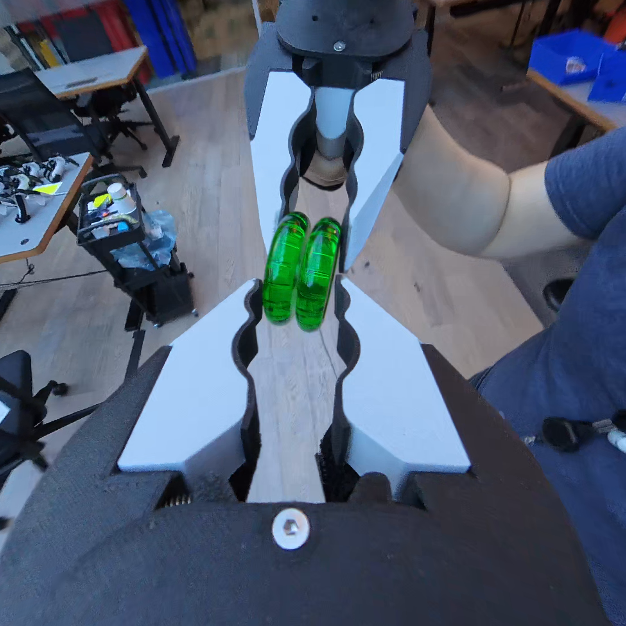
Which is nearer to the camera, would you say: the spot at (93, 137) or the spot at (192, 144)?

The spot at (93, 137) sits closer.

Guess how far the spot at (178, 55) is from the lens. In feet, please.

Around 13.8 ft.

closer one? the spot at (480, 273) / the spot at (35, 214)

Going with the spot at (35, 214).

Please give distance of the spot at (209, 281) from the spot at (192, 144). In feet, please.

I'd say 6.3 ft.

